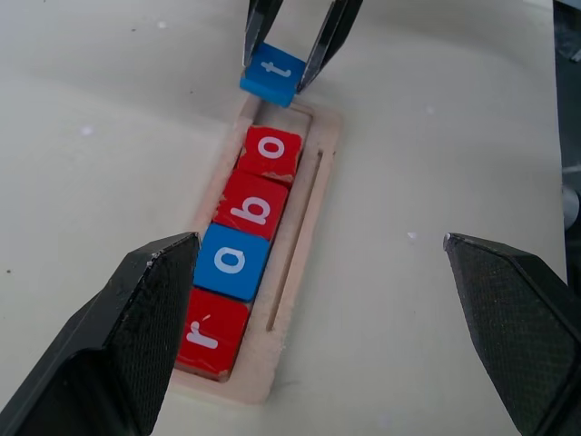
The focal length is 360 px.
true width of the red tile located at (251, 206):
3.2 cm.
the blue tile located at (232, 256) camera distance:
17.1 cm.
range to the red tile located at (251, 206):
18.2 cm.
